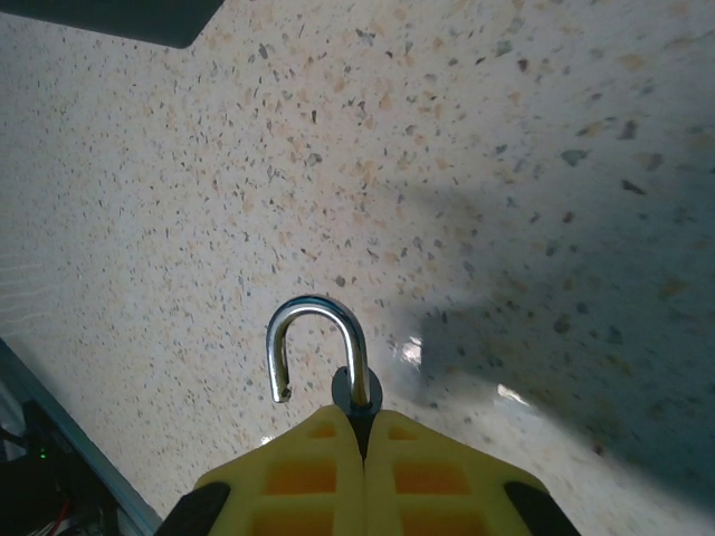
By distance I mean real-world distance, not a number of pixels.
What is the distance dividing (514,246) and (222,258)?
0.374 feet

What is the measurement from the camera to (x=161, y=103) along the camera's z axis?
177mm

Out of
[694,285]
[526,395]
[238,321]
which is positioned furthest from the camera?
[238,321]

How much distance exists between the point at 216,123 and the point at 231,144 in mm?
11

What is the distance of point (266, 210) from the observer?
0.147 m

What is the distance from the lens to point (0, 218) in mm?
390

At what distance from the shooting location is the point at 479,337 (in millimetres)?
104

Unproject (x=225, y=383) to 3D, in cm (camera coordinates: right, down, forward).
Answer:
(-5.7, 4.7, 18.6)

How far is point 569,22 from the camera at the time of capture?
0.263ft

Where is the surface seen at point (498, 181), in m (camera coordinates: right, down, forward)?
(0.030, -0.020, 0.094)

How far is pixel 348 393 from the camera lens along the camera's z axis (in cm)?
9.6

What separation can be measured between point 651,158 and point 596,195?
0.035 ft

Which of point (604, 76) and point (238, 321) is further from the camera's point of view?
point (238, 321)

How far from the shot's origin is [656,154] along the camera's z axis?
76 millimetres

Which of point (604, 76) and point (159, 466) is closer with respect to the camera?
point (604, 76)

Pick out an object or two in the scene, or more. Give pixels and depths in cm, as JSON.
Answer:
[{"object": "desk", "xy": [168, 168], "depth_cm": 18.3}, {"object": "padlock", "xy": [359, 369], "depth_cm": 9.2}]

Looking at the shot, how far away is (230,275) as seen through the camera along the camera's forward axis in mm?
168
